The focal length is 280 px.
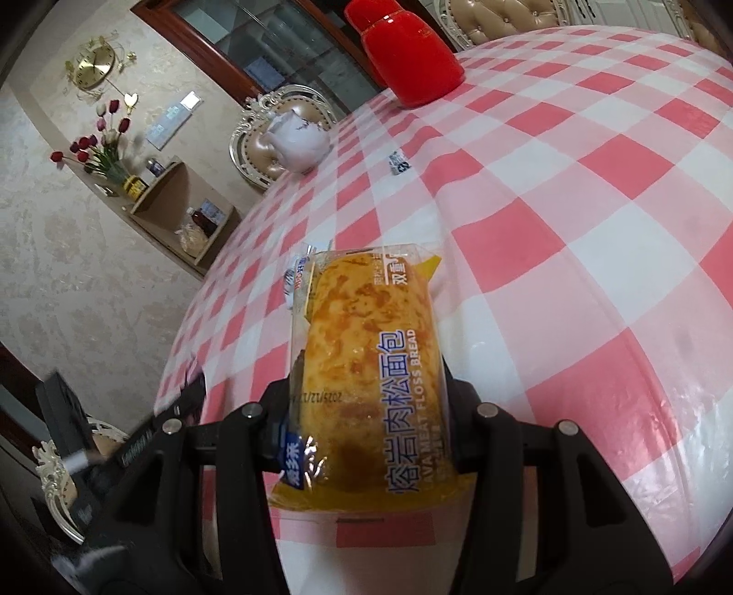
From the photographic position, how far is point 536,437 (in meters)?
0.066

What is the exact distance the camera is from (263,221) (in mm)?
601

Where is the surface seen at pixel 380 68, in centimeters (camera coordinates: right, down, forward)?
(1.7, -37.7, 38.0)

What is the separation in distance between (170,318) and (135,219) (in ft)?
1.385

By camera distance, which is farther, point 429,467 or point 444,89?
point 444,89

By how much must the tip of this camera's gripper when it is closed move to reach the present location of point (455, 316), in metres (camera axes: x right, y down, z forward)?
(0.045, -0.020, 0.020)

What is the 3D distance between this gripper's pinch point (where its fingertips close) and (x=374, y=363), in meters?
0.043

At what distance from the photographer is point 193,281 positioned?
93.4 centimetres

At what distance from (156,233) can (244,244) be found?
0.641m

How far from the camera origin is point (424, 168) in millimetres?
269

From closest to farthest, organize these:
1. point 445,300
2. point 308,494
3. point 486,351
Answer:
point 308,494, point 486,351, point 445,300

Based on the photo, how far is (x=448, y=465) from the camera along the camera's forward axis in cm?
6.8

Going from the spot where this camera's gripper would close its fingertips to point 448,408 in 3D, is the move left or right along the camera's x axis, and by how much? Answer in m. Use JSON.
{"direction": "right", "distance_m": 0.024}

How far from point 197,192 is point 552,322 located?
4.627ft

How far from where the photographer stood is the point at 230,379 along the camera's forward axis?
282 mm

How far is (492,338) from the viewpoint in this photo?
0.126 metres

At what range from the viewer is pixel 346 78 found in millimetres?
1385

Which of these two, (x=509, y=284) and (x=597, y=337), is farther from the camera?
(x=509, y=284)

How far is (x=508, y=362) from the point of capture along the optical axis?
11.5 cm

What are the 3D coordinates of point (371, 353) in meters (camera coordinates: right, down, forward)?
(0.000, 0.022, 0.090)

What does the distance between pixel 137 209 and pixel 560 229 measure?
1.248 metres

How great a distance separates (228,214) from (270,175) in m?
0.267

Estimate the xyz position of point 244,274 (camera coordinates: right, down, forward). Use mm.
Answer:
(-219, -21, 455)

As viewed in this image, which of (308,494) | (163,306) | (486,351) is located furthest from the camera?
(163,306)

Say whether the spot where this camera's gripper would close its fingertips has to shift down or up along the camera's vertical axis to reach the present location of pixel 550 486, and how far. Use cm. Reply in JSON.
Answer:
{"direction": "down", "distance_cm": 1.9}

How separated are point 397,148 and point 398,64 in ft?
0.569

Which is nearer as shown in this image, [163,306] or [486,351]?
[486,351]
